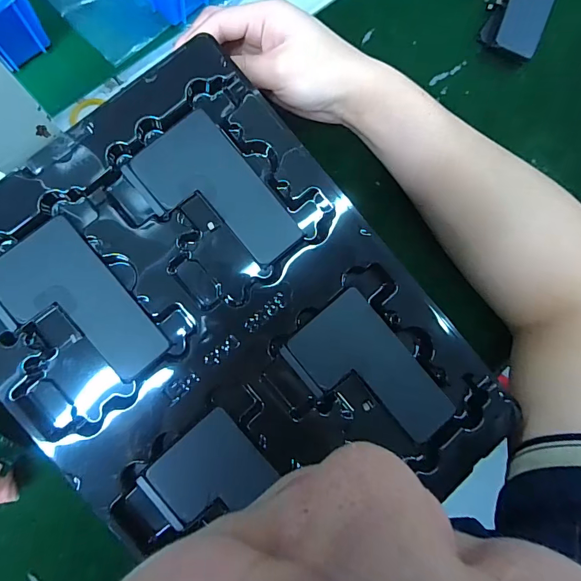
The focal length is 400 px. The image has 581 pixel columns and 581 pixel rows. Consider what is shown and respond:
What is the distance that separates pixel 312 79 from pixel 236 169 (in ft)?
0.26

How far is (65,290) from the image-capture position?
21.2cm

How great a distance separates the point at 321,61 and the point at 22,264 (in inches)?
8.29

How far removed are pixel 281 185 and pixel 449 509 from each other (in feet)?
0.67

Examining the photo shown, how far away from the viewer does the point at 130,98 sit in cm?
21.3

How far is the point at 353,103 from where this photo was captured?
259 mm

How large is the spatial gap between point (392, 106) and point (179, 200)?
5.83 inches

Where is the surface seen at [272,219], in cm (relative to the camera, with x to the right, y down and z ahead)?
(-1.1, -4.2, 23.1)

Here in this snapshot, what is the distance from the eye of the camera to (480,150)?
260 mm

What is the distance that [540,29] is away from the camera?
322mm

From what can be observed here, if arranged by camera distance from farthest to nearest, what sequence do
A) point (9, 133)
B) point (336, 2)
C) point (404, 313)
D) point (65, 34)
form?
1. point (336, 2)
2. point (65, 34)
3. point (404, 313)
4. point (9, 133)

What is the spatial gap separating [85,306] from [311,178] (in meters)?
0.15

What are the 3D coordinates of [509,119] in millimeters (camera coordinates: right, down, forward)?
(175, -139, 331)

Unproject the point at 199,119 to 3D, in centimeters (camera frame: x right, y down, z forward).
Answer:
(-5.3, -10.0, 22.4)

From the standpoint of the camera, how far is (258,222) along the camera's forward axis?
23.0cm

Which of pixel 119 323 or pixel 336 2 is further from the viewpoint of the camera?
pixel 336 2

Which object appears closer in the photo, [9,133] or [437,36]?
[9,133]

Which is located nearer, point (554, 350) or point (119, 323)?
point (119, 323)

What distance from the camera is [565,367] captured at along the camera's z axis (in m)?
0.25

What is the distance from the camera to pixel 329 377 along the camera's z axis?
237 mm

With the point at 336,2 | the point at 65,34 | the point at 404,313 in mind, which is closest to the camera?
the point at 404,313

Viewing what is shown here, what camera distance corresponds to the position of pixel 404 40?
0.32 metres

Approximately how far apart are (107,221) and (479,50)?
319mm
